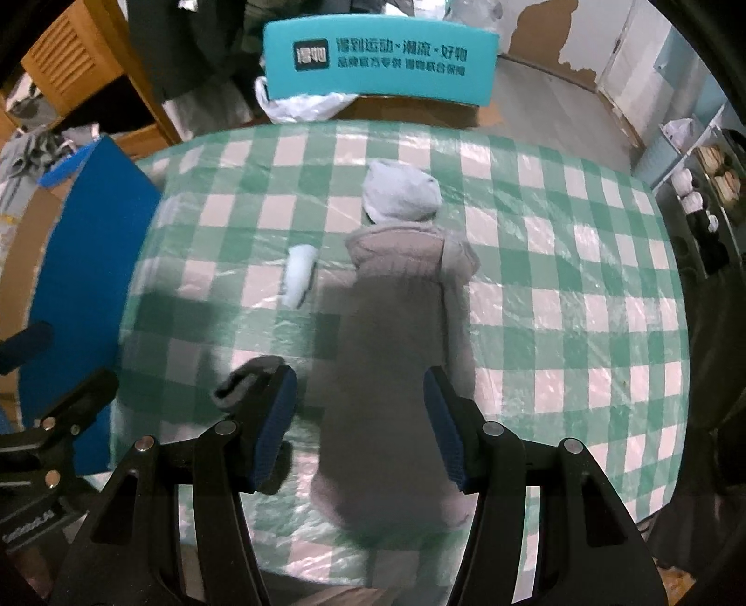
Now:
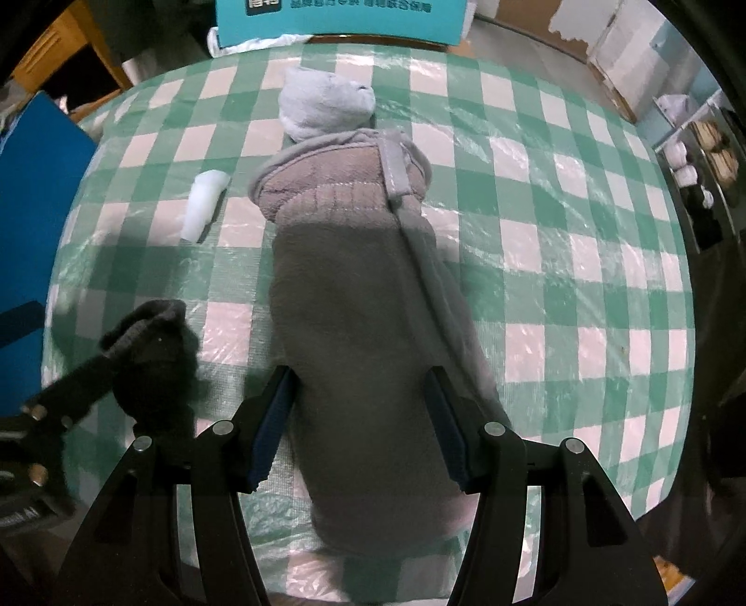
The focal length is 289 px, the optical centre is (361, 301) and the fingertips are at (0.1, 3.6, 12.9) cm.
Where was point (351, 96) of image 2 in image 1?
[428, 195]
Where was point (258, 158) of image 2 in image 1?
[341, 234]
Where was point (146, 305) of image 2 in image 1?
[253, 360]
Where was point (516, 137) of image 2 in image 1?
[545, 214]
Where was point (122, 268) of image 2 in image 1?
[218, 324]
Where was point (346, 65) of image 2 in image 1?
[408, 148]
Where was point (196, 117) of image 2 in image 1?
[274, 185]
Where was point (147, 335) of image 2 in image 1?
[255, 385]
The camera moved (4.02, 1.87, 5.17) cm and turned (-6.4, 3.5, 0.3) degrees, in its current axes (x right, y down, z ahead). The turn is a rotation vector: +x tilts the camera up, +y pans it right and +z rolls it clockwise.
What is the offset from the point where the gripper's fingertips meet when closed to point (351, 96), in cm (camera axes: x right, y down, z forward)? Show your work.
In image 1: (428, 195)
Lens distortion: too large to triangulate
Depth ≈ 13.5 cm
Right of the camera ≈ -0.5 cm
Down from the camera ≈ -11.7 cm
From the fingertips = (right, down, depth) - fingertips = (-0.5, -11.7, 13.5) - (0.1, 3.6, 12.9) = (-0.6, -15.3, 0.6) cm
If I closed now, would that point be between the fingertips? no
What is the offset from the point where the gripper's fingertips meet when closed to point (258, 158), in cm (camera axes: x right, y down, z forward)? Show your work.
In image 1: (341, 234)
Lens distortion: too large to triangulate
Depth ≈ 17.1 cm
Right of the camera ≈ -7.0 cm
Down from the camera ≈ -9.8 cm
From the fingertips = (right, down, depth) - fingertips = (-7.0, -9.8, 17.1) - (0.1, 3.6, 12.9) = (-7.1, -13.4, 4.2) cm
If I closed now, would that point be between the fingertips? no
